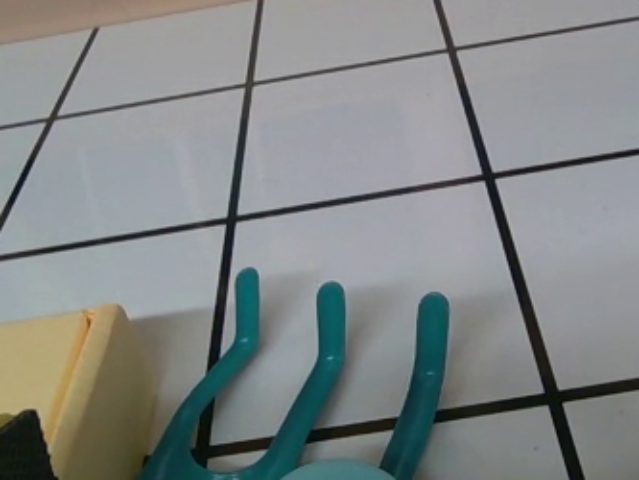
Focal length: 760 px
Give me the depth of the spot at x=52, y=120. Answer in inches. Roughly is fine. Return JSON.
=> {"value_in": 15}
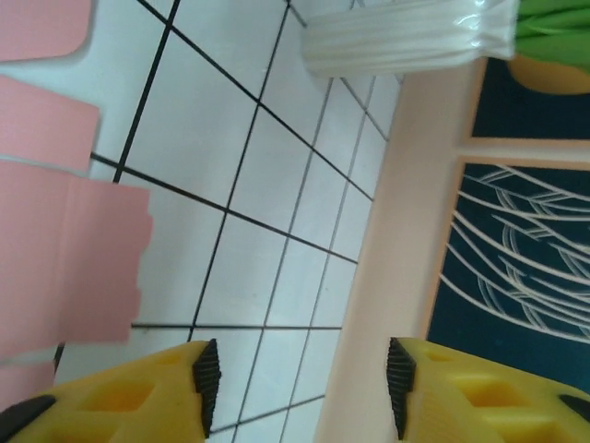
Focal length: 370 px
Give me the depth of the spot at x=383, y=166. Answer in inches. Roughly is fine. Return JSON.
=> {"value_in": 23}
